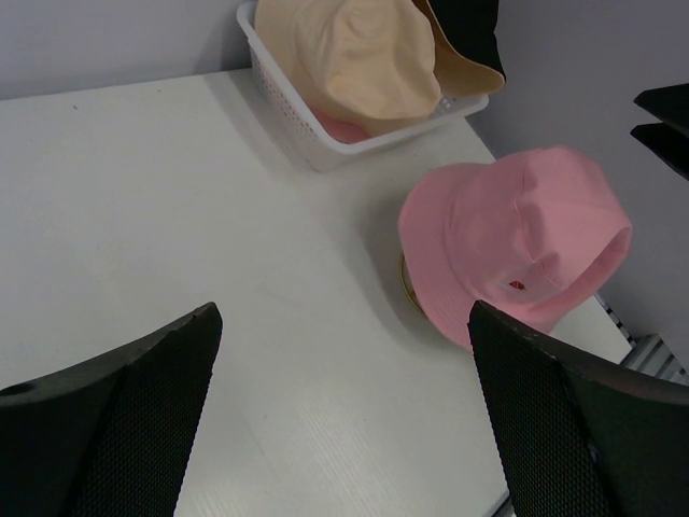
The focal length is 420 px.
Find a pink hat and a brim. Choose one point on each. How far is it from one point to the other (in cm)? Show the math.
Pink hat: pixel (524, 232), depth ≈ 40.9 cm
Brim: pixel (446, 302), depth ≈ 48.4 cm
Gap in the image plane ≈ 9.6 cm
Depth gap = 48.4 - 40.9 = 7.5 cm
Straight-line distance = √(gap in the image plane² + depth gap²) = √(9.6² + 7.5²) = 12.2 cm
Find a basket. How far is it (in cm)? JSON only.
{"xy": [326, 153], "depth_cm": 54.1}
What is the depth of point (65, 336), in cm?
41.0
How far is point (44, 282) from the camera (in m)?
0.423
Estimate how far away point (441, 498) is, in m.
0.484
